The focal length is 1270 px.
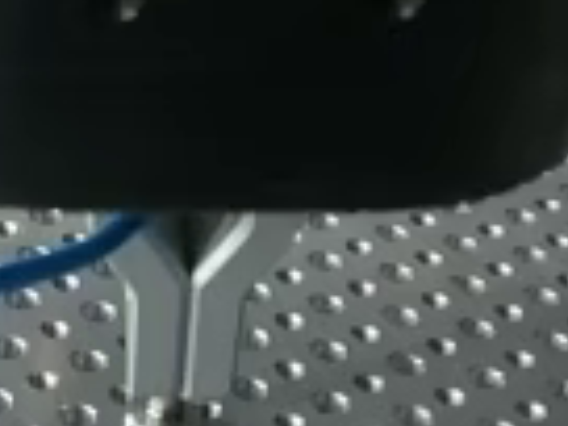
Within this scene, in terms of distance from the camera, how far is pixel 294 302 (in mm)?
343

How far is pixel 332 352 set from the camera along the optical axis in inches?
13.09

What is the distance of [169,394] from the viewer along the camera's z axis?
0.912ft

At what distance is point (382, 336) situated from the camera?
1.113 feet

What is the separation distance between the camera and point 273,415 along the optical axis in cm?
30.4

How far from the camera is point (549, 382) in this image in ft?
1.107

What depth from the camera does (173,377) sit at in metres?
0.259

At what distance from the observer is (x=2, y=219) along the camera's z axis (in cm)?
34.8

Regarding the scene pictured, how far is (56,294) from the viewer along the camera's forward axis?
0.326 m
